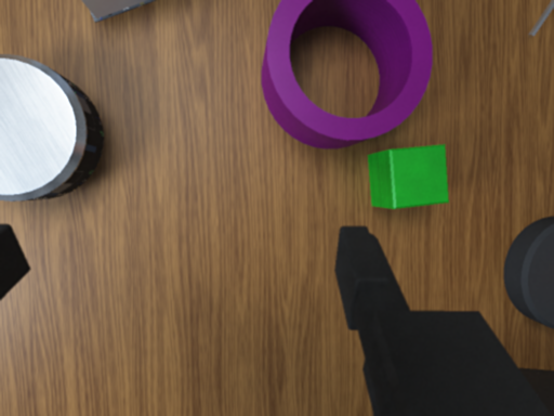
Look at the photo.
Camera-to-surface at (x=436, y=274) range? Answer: Somewhere near 27 cm.
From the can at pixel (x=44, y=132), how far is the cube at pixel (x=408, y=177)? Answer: I get 22 cm.
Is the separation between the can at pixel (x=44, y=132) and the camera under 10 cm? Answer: no
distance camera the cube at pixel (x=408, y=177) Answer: About 22 cm from the camera.
